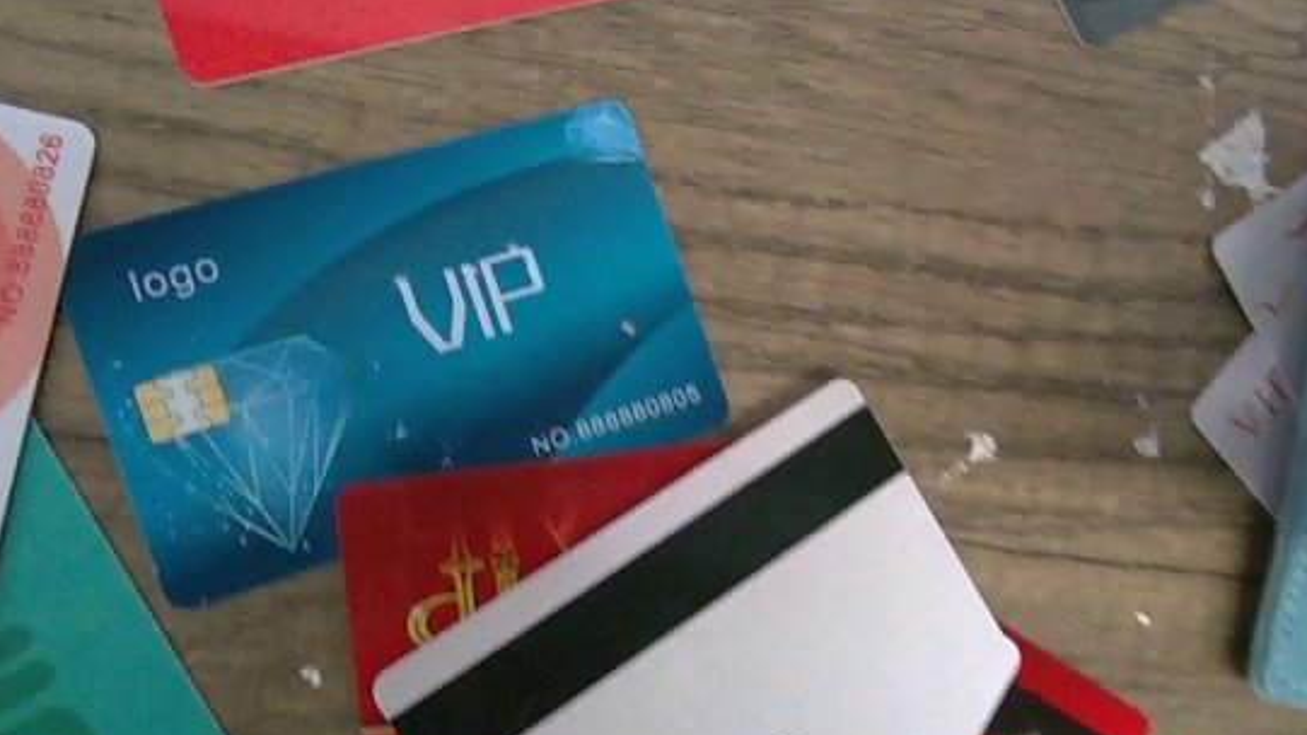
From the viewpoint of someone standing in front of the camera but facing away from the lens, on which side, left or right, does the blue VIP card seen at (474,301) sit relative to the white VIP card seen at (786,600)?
left

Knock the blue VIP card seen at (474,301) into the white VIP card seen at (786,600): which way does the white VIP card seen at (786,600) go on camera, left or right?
right

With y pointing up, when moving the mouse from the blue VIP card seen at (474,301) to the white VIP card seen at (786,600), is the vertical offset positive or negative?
negative

